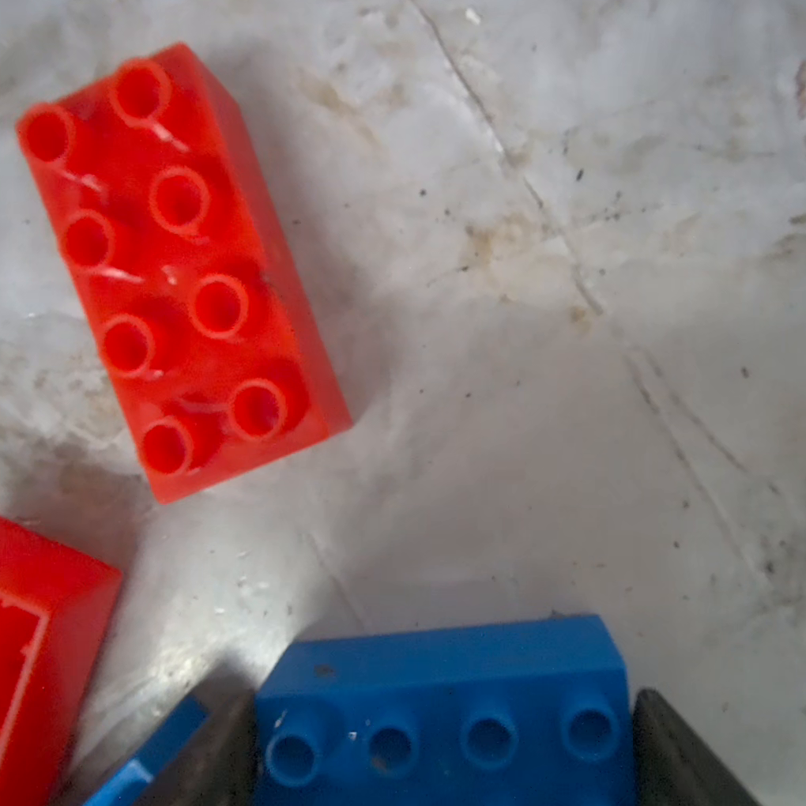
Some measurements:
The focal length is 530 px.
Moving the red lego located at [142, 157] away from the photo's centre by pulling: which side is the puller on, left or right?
left
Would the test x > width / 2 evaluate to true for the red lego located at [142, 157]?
no
